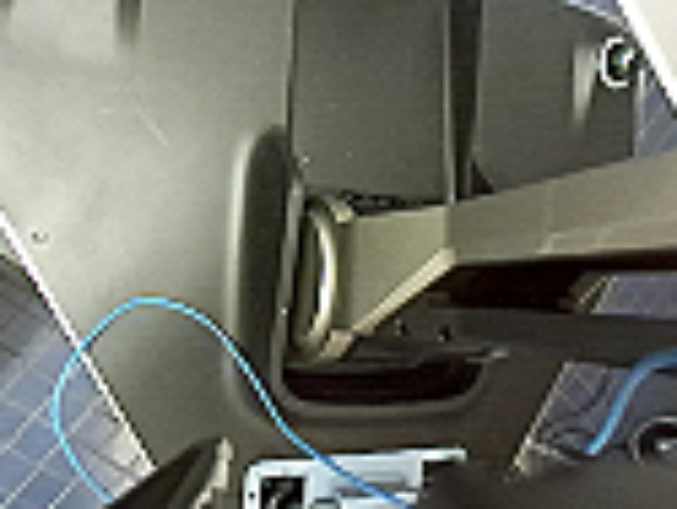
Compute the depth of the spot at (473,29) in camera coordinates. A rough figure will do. About 20 inches.
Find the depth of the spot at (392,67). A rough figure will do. Looks like 19 inches.
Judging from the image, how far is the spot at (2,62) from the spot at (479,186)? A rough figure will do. I'd say 16 inches.
